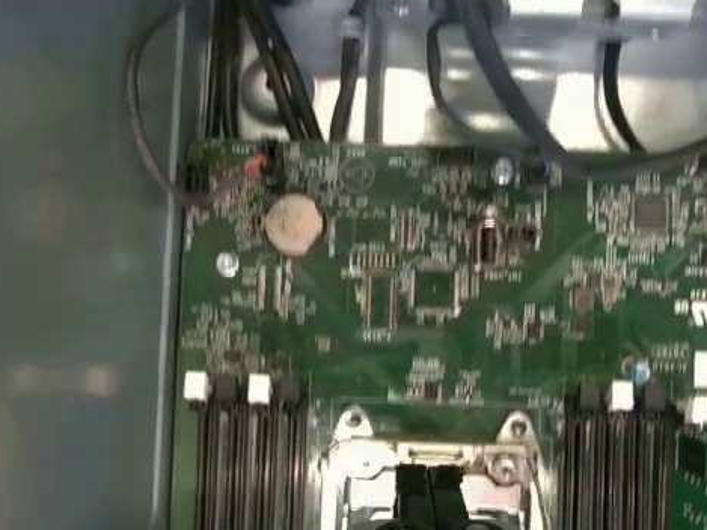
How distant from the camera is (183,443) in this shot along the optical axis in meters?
0.208

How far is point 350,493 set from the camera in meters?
0.199

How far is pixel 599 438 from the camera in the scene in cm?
19.5

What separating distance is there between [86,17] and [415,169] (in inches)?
4.24

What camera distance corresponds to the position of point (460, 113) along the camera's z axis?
0.219 m

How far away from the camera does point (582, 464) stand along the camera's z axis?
195 millimetres

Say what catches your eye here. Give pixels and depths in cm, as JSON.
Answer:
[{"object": "green circuit board", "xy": [430, 283], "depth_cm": 20.5}]

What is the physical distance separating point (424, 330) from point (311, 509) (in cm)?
7.2

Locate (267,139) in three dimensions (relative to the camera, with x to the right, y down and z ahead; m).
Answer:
(-0.030, -0.044, 0.210)

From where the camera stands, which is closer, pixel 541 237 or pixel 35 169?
pixel 35 169

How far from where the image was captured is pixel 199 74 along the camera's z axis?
0.738 feet

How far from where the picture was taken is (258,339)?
8.26 inches

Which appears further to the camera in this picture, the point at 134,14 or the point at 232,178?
the point at 232,178

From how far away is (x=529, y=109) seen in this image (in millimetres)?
158

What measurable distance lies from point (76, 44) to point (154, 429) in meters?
0.122

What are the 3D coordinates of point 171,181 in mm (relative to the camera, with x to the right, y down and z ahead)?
(-56, -26, 188)

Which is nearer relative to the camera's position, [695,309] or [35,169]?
[35,169]

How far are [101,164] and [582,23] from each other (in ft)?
0.409
